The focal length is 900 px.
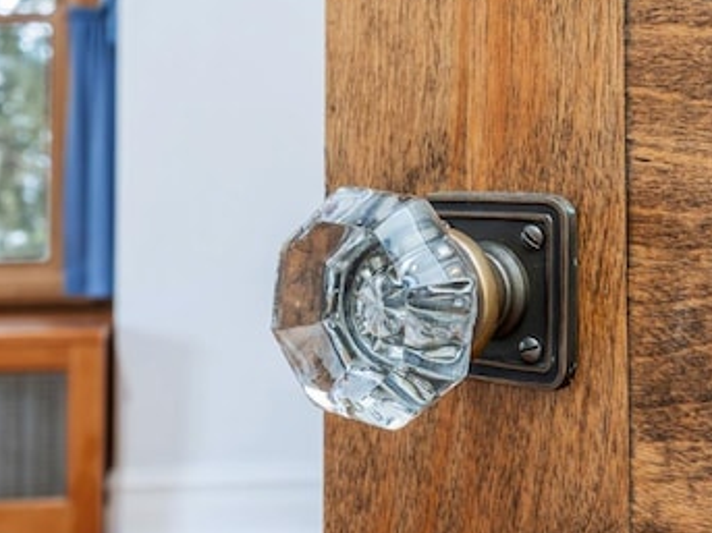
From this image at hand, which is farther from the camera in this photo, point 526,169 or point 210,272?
point 210,272

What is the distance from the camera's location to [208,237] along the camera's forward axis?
77.2 inches

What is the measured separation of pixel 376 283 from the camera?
0.26 metres

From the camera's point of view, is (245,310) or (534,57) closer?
(534,57)

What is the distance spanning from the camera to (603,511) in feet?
0.81

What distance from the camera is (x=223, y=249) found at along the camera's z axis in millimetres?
1959

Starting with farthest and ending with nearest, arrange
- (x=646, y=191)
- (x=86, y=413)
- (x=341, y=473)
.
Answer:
(x=86, y=413)
(x=341, y=473)
(x=646, y=191)

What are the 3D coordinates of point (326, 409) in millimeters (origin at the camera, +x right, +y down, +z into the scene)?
(-9, 43, 272)

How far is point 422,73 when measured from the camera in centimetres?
30

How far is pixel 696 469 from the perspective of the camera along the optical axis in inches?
9.3

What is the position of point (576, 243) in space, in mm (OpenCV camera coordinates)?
(64, -7, 255)

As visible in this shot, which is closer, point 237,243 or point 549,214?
point 549,214

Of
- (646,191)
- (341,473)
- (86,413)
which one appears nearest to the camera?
(646,191)

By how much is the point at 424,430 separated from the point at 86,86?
2050 millimetres

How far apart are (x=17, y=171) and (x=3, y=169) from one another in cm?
3

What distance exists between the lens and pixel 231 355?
6.40 feet

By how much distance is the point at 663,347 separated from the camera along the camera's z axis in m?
0.24

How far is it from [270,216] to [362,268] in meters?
1.72

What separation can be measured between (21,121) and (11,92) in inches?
2.8

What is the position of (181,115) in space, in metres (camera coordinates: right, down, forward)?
(-0.36, -0.32, 1.97)

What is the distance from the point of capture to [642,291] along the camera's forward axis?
245 millimetres

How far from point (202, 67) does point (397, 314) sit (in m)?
1.80

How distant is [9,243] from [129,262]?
1.60 feet
